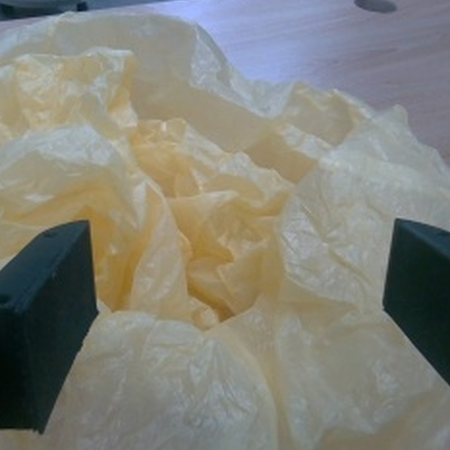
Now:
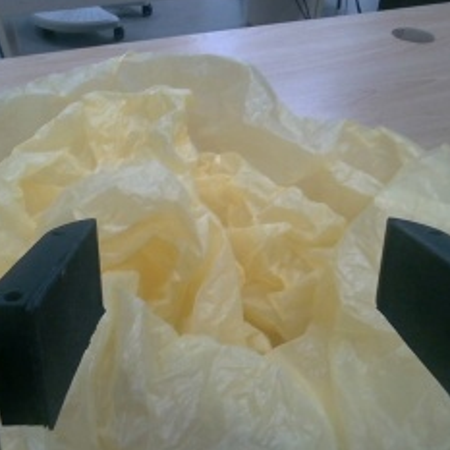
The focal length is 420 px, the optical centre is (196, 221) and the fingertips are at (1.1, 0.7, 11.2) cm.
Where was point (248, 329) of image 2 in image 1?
[194, 303]
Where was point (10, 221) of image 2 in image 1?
out of view
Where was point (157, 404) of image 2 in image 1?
[79, 386]
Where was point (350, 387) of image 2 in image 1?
[294, 359]
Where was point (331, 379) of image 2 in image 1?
[276, 352]
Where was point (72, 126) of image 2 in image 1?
[2, 92]
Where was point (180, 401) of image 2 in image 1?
[105, 382]
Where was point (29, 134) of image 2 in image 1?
out of view
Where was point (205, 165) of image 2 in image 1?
[151, 133]
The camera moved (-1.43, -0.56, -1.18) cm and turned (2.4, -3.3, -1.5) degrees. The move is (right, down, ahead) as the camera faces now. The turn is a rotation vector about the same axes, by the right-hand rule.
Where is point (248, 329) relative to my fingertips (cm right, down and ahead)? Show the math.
In image 1: (194, 303)
Lens distortion: small
Corrected for the turn = (194, 303) rotated by (-2.4, 3.3, 1.5) degrees = (216, 322)
Shift in x = 216 - 248 = -32 px
Pixels from centre = 216 - 196 = 20 px
Depth = (focal length × move right - pixels from centre × move ahead) / shift = (420 × (-1.43) - 20 × (-1.18)) / (-32) = (-600.6 - (-23.6)) / (-32) = -577 / (-32) = 18.0 cm
Right of the camera = (x - centre x) × depth / focal length = (248 - 196) × 18.0 / 420 = 2.2 cm
Down from the camera = (y - centre y) × depth / focal length = (329 - 221) × 18.0 / 420 = 4.6 cm
Offset = (right, down, depth) - fingertips = (2.2, 4.6, 18.0) - (1.1, 0.7, 11.2) = (1.1, 3.9, 6.8) cm
Is that point where the fingertips would close? no
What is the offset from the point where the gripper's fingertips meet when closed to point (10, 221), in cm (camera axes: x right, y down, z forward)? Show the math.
In image 1: out of view, so can't triangulate
Depth by eye ≈ 17.9 cm
Right of the camera = (x - centre x) × depth / focal length = (10 - 196) × 17.9 / 420 = -7.9 cm
Down from the camera = (y - centre y) × depth / focal length = (221 - 221) × 17.9 / 420 = 0.0 cm
Offset = (right, down, depth) - fingertips = (-7.9, 0.0, 17.9) - (1.1, 0.7, 11.2) = (-9.0, -0.7, 6.7) cm
Is that point where the fingertips would close? no
